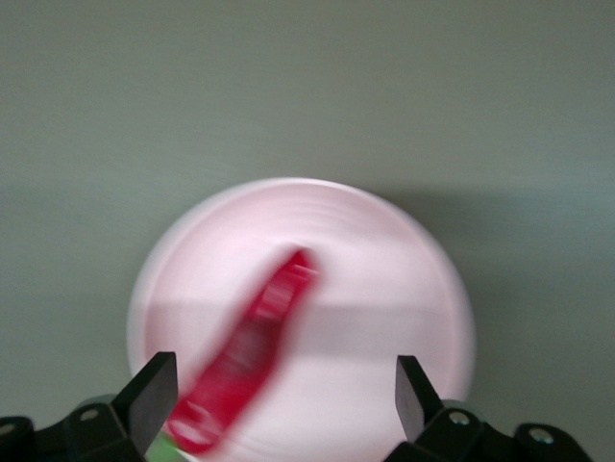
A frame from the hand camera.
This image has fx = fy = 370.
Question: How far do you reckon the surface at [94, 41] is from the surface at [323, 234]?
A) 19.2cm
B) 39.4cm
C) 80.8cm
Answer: A

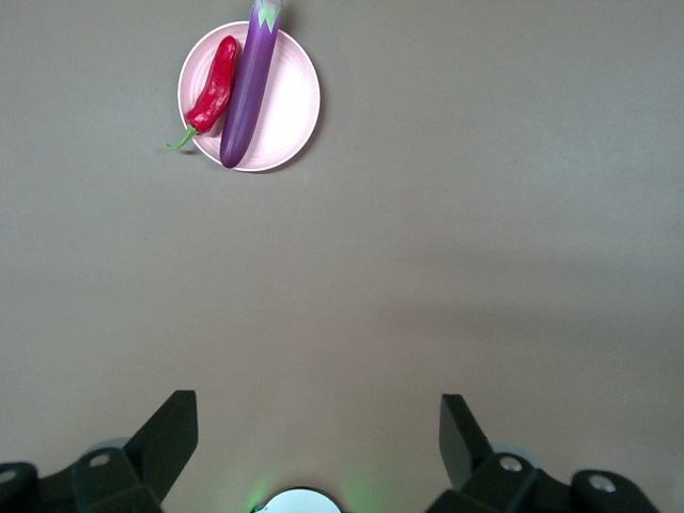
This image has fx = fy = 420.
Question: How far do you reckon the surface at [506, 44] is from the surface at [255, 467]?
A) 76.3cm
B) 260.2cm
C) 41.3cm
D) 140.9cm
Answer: A

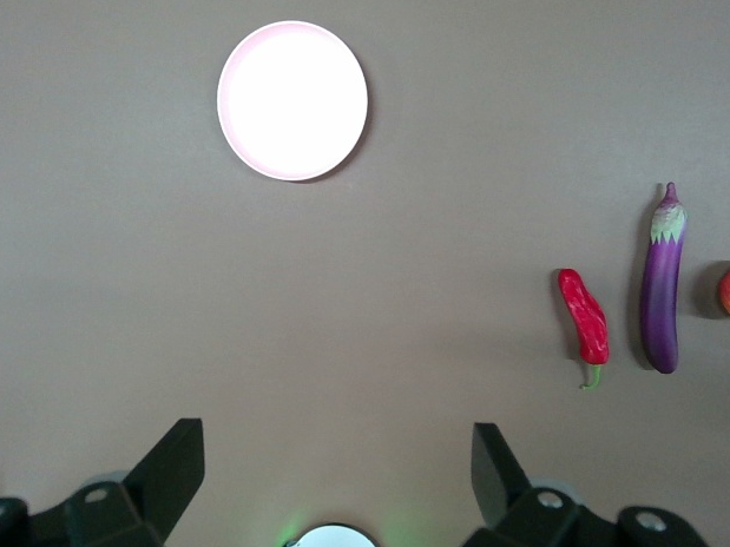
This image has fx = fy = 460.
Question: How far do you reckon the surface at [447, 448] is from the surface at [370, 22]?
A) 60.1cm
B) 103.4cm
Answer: A

